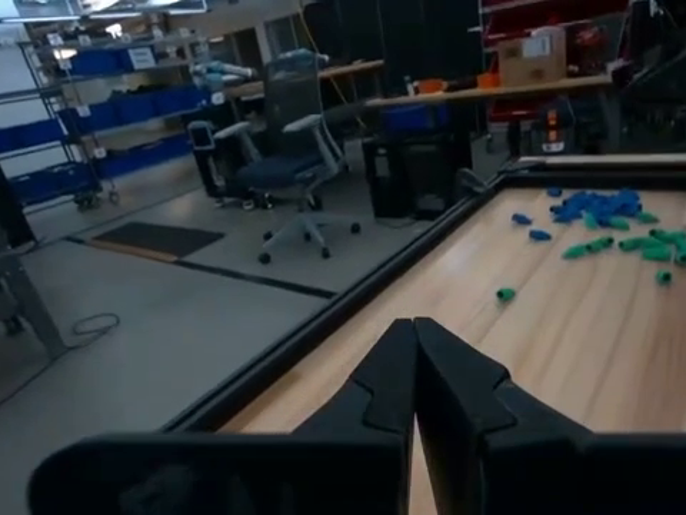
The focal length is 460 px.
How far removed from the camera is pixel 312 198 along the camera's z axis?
12.174 ft

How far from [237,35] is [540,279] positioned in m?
5.74

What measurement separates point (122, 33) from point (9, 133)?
5.399 ft

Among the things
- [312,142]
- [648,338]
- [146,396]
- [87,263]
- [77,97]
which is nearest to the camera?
[648,338]

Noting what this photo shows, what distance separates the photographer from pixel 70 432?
175.4cm

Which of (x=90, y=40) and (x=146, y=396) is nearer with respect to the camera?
(x=146, y=396)

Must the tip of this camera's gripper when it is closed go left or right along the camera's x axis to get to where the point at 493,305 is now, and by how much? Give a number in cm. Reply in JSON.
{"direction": "right", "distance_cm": 11.9}

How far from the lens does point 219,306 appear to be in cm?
248.9

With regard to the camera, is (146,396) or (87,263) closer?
(146,396)

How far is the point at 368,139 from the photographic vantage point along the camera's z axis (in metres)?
3.22

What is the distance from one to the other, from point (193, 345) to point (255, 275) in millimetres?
708

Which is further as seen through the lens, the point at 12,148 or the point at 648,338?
the point at 12,148

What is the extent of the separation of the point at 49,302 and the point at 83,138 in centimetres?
262.7

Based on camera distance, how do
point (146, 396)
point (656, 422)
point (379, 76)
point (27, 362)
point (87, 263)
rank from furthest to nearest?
point (379, 76) → point (87, 263) → point (27, 362) → point (146, 396) → point (656, 422)

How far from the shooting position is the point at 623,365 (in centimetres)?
30.7

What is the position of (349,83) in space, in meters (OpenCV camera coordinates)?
(0.071, -1.624, 4.346)

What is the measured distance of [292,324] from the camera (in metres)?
2.16

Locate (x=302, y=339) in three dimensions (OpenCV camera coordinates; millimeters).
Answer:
(-34, 70, 399)

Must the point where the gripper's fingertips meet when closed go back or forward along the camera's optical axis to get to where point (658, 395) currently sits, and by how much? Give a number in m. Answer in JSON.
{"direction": "forward", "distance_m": 0.168}

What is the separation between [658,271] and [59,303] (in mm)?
3311

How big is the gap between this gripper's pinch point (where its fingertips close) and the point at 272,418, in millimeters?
258

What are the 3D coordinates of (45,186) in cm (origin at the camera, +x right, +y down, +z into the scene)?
(-296.9, -70.9, 486.6)

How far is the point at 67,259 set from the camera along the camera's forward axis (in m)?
3.86

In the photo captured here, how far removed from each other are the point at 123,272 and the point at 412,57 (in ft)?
10.01

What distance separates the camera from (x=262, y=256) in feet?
9.86

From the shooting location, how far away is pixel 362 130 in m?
4.39

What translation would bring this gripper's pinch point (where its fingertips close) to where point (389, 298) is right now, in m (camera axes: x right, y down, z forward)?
(0.029, 0.021, 0.360)
